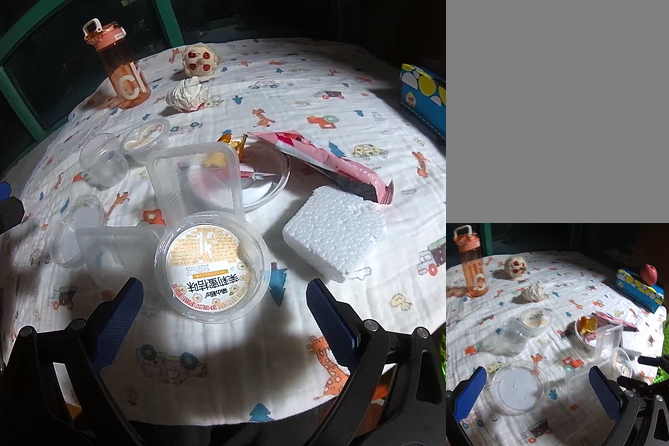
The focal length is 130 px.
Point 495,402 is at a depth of 17.1 cm.
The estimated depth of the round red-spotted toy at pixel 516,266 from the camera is 38.8 cm.
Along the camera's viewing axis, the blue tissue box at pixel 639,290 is 41.0 cm out.
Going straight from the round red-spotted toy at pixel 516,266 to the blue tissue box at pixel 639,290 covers 48.6 cm.
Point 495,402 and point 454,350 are 15.4 cm apart.
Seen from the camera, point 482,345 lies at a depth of 23.5 cm.
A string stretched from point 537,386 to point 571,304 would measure 25.2 cm.
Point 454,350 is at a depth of 21.2 cm.
